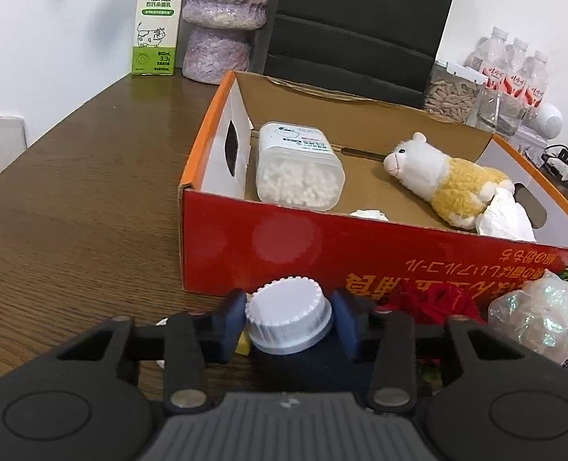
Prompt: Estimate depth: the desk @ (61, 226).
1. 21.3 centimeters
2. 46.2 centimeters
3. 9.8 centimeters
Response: 1

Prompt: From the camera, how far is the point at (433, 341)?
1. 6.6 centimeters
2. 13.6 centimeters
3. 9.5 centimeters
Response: 3

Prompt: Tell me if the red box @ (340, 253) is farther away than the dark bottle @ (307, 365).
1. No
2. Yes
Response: 2

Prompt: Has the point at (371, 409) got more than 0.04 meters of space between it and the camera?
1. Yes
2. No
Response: 1

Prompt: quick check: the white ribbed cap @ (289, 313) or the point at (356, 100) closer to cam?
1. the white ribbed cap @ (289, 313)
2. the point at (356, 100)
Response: 1

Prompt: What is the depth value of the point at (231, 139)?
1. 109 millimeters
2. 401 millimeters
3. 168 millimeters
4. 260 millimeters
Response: 4

